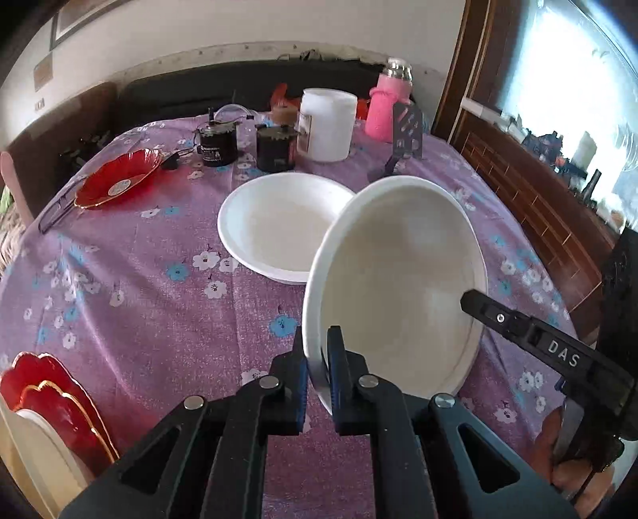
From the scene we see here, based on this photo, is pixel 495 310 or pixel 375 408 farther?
pixel 495 310

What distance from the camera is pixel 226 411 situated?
0.065 metres

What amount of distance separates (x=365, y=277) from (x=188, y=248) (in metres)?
0.177

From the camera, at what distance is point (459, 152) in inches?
42.96

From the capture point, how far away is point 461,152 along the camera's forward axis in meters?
1.080

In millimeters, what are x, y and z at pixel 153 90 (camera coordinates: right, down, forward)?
(-995, -1078, 920)

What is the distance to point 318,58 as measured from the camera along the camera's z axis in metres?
1.077

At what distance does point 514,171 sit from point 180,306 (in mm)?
1155

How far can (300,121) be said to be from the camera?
0.308 metres

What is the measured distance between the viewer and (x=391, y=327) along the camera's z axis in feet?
0.503

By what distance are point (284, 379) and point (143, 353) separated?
0.472ft

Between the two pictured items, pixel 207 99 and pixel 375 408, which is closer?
pixel 375 408

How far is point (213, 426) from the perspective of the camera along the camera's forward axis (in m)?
0.061

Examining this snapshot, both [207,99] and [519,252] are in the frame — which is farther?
[207,99]

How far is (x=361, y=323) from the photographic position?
0.142 metres

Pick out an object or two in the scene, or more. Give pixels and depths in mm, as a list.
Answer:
- white jar [327, 124]: 308 mm
- tilted white bowl [399, 280]: 157 mm
- purple flowered desk [160, 311]: 173 mm
- red plate [120, 176]: 290 mm

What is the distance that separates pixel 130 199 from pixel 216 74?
1.268 metres

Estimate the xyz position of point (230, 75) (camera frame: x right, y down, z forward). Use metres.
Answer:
(-0.493, -1.082, 0.986)
